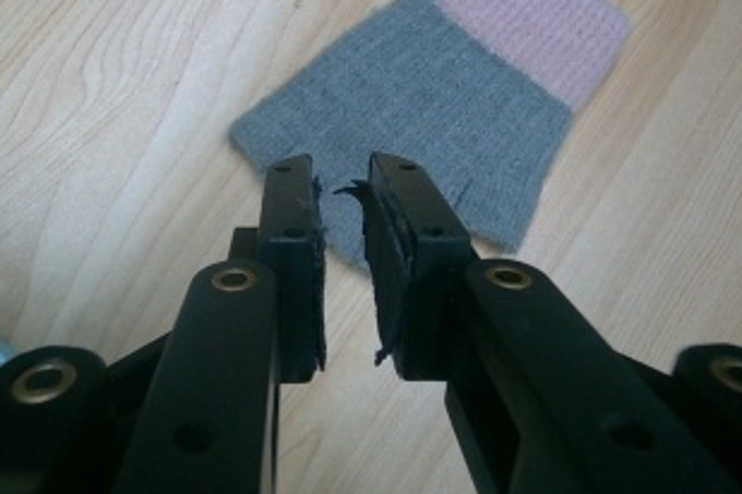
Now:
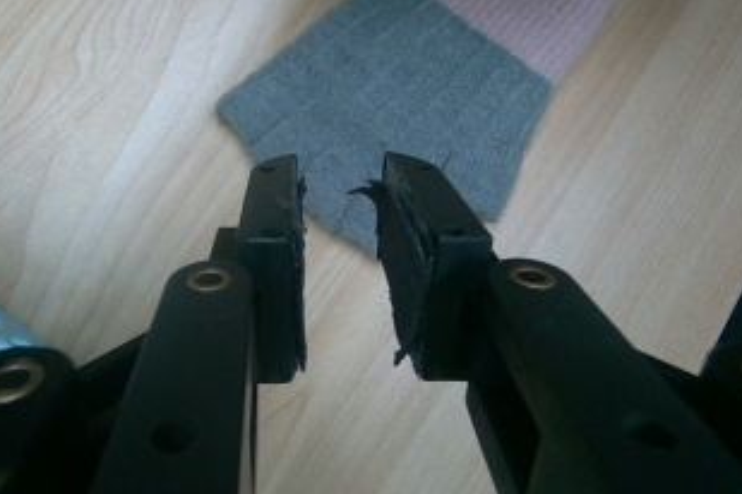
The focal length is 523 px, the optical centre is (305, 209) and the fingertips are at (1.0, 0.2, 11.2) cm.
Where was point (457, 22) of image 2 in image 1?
[475, 46]
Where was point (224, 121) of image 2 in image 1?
[236, 147]
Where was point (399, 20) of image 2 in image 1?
[416, 44]
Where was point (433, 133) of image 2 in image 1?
[451, 160]
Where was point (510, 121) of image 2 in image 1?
[529, 148]
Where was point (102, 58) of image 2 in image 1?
[110, 81]
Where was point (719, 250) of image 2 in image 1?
[741, 281]
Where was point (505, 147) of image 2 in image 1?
[524, 175]
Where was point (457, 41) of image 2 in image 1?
[475, 66]
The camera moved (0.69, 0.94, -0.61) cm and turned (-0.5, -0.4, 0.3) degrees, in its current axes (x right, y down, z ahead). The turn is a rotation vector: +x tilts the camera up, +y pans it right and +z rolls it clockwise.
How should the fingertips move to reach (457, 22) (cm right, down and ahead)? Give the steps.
Same point in image 1: (475, 46)
Lens distortion: small
With the camera's turn undone = (475, 46) rotated by (0.5, 0.4, -0.3) degrees = (479, 40)
Shift in x = 479 - 457 = 22 px
Pixels from centre = 479 - 305 = 174 px
Depth = (focal length * move right - pixels from centre * move ahead) / shift = (523 * 0.69 - 174 * (-0.61)) / 22 = (360.87 - (-106.14)) / 22 = 467.01 / 22 = 21.2 cm
Right of the camera = (x - centre x) * depth / focal length = (457 - 305) * 21.2 / 523 = 6.2 cm
Down from the camera = (y - centre y) * depth / focal length = (22 - 209) * 21.2 / 523 = -7.6 cm
From the fingertips = (right, down, depth) - fingertips = (6.2, -7.6, 21.2) - (1.0, 0.2, 11.2) = (5.2, -7.8, 10.0) cm
Would the fingertips close on that exact spot? no
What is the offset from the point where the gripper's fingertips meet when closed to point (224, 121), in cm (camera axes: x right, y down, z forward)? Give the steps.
Same point in image 1: (236, 147)
Lens distortion: small
With the camera's turn undone = (236, 147) rotated by (0.5, 0.4, -0.3) degrees = (239, 143)
Shift in y = 143 - 121 = 22 px
Pixels from centre = 143 - 209 = -66 px
Depth = (focal length * move down - pixels from centre * move ahead) / shift = (523 * 0.94 - (-66) * (-0.61)) / 22 = (491.62 - 40.26) / 22 = 451.36 / 22 = 20.5 cm
Right of the camera = (x - centre x) * depth / focal length = (224 - 305) * 20.5 / 523 = -3.2 cm
Down from the camera = (y - centre y) * depth / focal length = (121 - 209) * 20.5 / 523 = -3.4 cm
From the fingertips = (right, down, depth) - fingertips = (-3.2, -3.4, 20.5) - (1.0, 0.2, 11.2) = (-4.2, -3.6, 9.3) cm
Would the fingertips close on that exact spot? no
